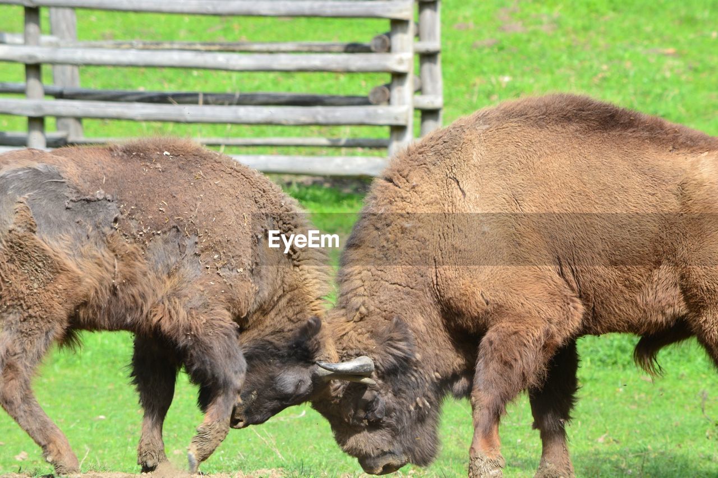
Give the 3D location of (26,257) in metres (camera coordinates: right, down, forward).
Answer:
(-2.00, 0.11, 5.06)

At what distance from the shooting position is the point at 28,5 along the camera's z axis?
9.91 metres

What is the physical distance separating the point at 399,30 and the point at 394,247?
494 centimetres

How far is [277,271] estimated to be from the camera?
5.79 meters

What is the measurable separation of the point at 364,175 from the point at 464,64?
6.31 m

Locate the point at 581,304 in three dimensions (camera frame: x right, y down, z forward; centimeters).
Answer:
(146, 43, 551)

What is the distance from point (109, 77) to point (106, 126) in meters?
1.55

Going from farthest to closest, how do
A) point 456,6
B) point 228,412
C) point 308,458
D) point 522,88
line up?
point 456,6
point 522,88
point 308,458
point 228,412

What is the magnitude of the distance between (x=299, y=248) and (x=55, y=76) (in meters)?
8.16

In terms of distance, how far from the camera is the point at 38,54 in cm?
987

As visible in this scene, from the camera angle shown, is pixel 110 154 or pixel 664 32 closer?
pixel 110 154

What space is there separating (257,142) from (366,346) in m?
6.23

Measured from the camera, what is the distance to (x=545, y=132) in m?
5.72

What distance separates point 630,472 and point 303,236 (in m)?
3.08

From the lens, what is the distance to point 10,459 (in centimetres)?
673

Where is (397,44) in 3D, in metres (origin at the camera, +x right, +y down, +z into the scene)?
(0.45, -2.30, 9.95)

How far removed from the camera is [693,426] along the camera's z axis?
7660mm

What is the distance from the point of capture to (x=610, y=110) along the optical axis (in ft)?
18.8

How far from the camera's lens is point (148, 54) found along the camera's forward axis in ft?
32.7

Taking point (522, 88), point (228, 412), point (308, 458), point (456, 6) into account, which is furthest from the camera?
point (456, 6)

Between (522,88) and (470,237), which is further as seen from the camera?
(522,88)

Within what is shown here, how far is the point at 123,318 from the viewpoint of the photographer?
17.7 ft

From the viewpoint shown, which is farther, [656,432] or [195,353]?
[656,432]
